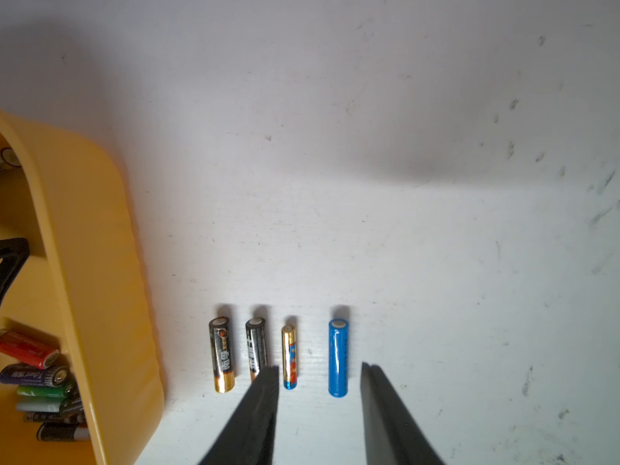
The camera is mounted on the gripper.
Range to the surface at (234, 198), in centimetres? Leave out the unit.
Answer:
17.8
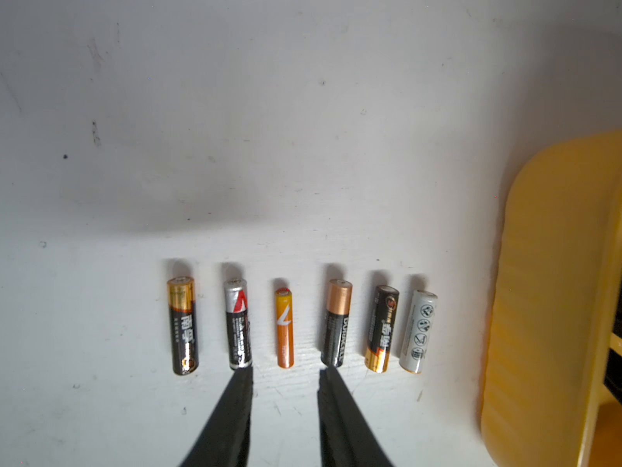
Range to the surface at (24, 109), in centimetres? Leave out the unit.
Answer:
11.4
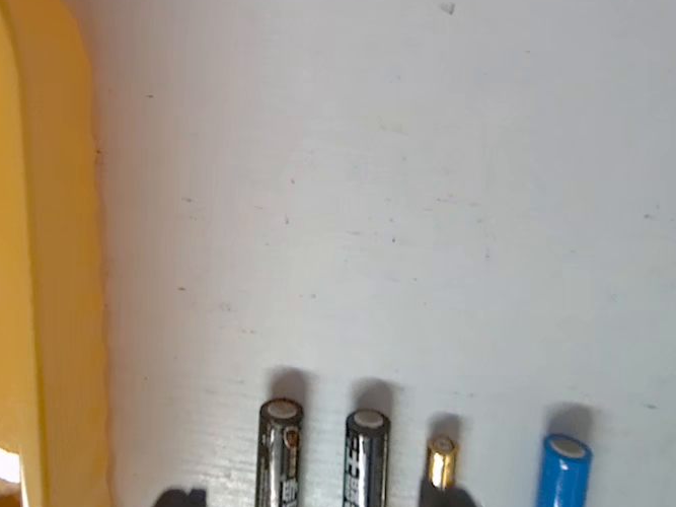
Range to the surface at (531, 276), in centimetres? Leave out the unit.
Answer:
20.9
